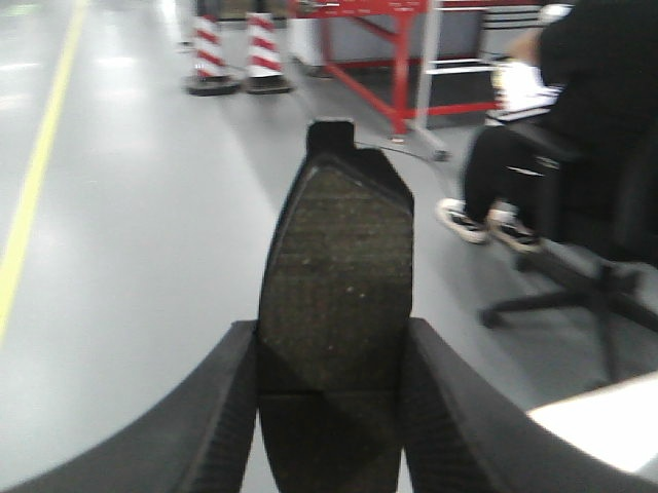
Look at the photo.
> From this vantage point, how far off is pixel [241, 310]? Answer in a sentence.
The distance between the lens and pixel [241, 310] is 1.66 meters.
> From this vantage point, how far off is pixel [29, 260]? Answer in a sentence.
The distance between the lens and pixel [29, 260] is 1.86 meters.
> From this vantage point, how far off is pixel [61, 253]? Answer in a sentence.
The distance between the lens and pixel [61, 253] is 1.90 meters.
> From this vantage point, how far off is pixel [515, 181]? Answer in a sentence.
The distance between the lens and pixel [515, 181] is 1.46 meters.
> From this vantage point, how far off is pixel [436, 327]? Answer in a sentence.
The distance between the lens and pixel [436, 327] is 1.63 meters.
